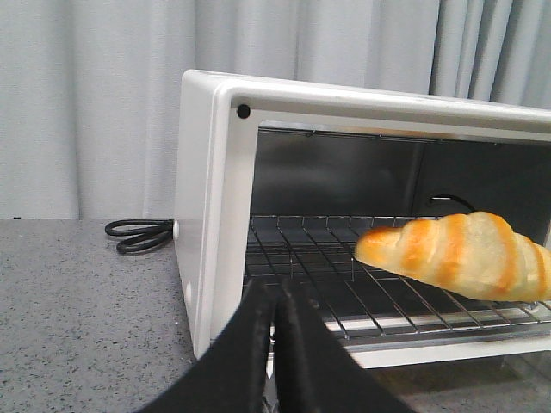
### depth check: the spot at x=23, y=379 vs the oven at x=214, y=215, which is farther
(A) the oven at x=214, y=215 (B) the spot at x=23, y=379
B

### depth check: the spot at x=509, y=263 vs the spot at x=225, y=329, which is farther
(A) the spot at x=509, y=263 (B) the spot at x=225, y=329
A

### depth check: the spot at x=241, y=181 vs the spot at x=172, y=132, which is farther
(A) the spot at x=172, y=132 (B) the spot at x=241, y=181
A

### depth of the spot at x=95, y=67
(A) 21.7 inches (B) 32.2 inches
A

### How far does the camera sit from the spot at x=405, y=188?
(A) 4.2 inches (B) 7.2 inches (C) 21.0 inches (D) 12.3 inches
C

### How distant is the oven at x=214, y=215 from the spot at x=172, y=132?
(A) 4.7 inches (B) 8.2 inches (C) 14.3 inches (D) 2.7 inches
C

